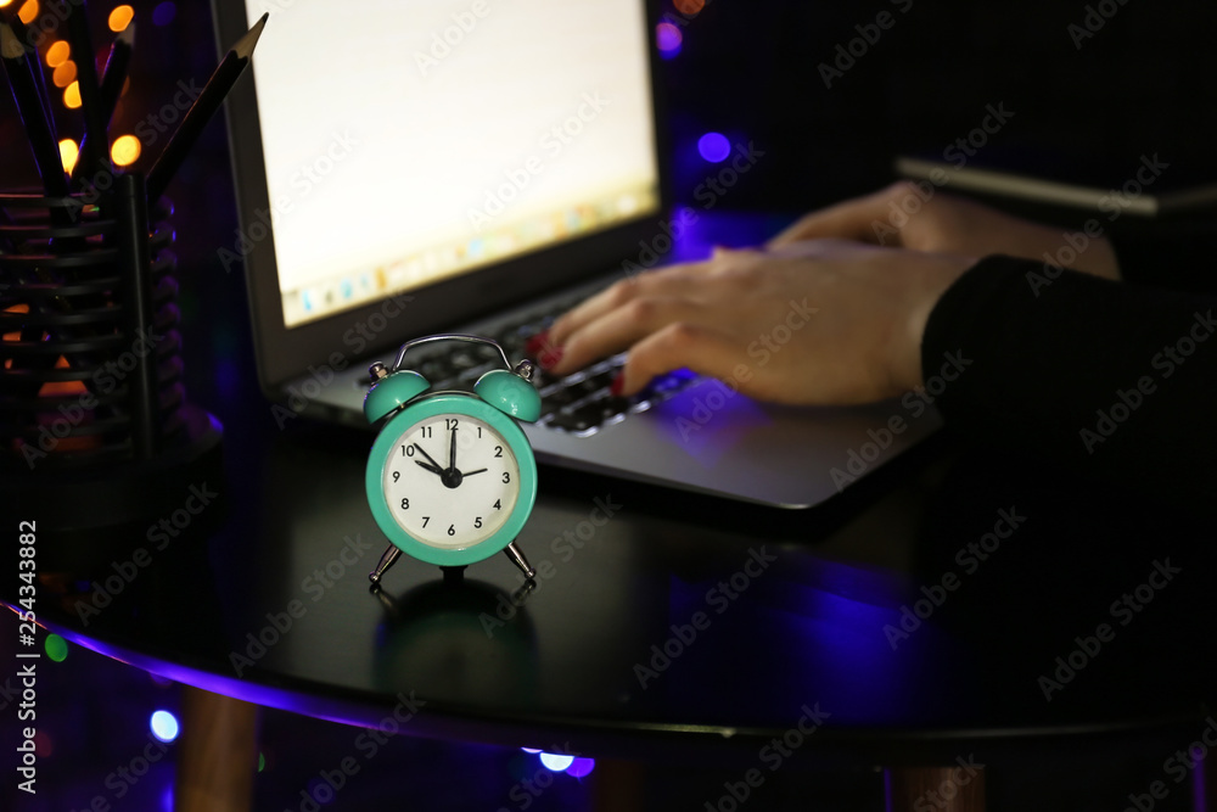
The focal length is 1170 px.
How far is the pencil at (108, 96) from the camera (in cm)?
67.1
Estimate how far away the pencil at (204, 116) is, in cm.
62.4
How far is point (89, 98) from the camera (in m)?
0.62
